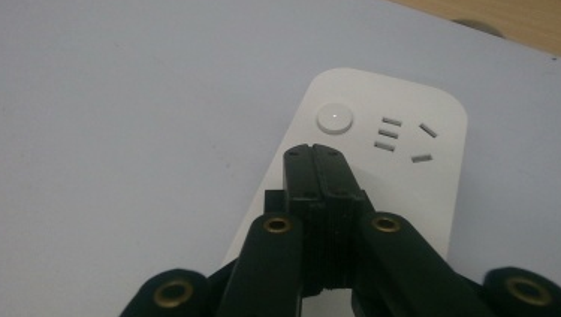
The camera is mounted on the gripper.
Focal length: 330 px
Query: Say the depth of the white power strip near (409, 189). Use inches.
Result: 4.8in
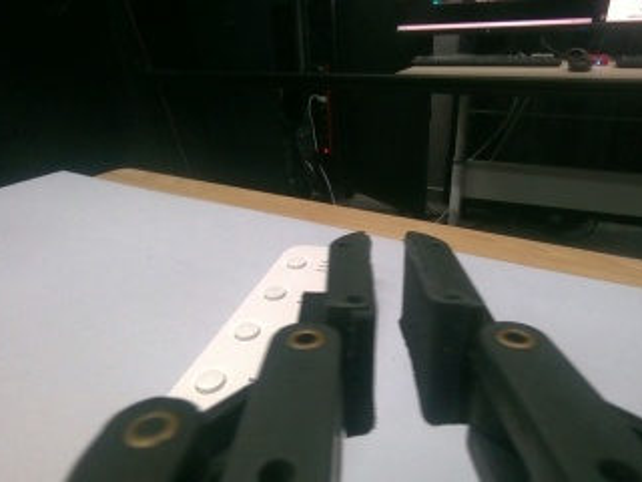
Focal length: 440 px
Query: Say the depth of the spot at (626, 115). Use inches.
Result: 68.7in
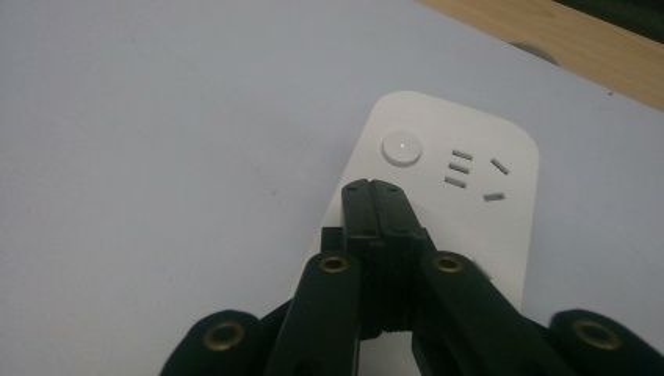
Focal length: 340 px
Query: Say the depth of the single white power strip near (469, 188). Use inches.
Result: 4.9in
